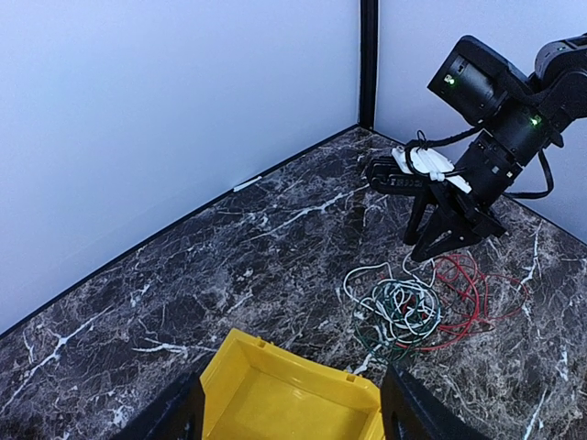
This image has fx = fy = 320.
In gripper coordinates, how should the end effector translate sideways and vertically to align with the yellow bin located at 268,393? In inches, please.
0.9 in left, 8.3 in down.
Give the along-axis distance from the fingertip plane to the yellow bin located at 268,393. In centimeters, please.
14.4 cm.
